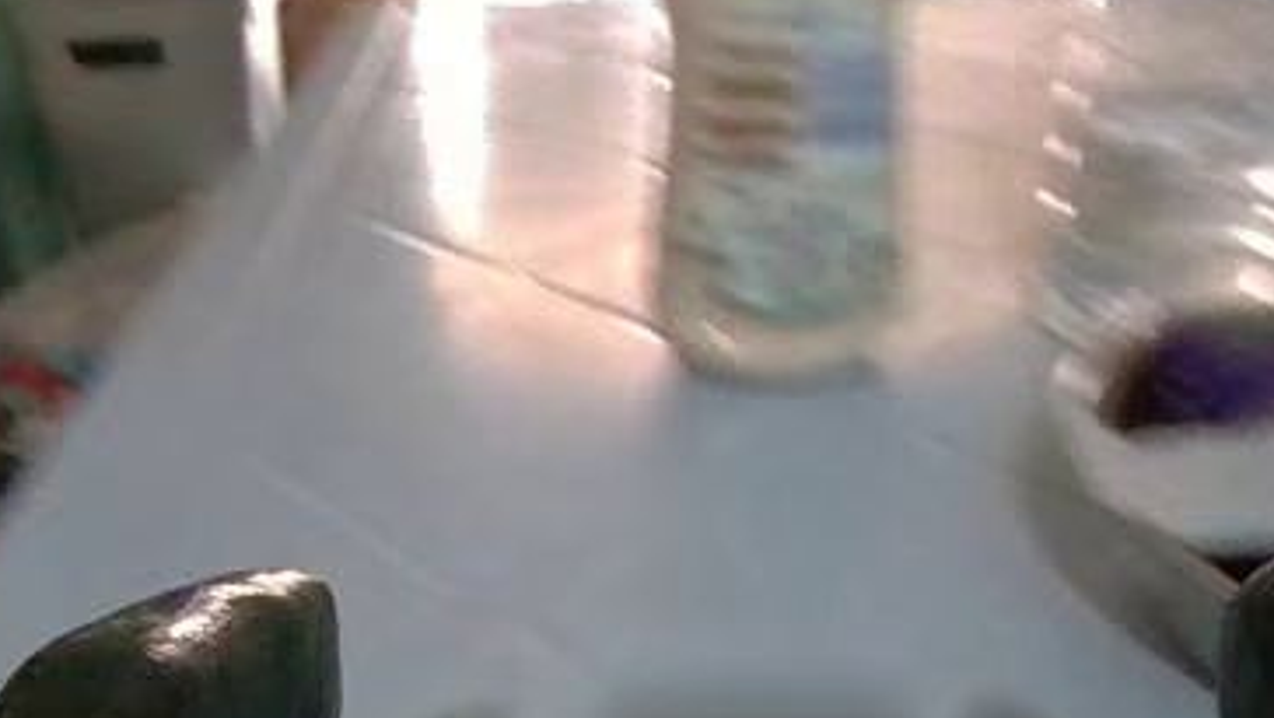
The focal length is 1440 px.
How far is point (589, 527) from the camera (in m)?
0.272
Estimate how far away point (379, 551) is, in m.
0.264
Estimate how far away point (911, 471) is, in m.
0.292
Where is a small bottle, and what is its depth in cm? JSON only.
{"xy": [785, 117], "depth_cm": 29.7}
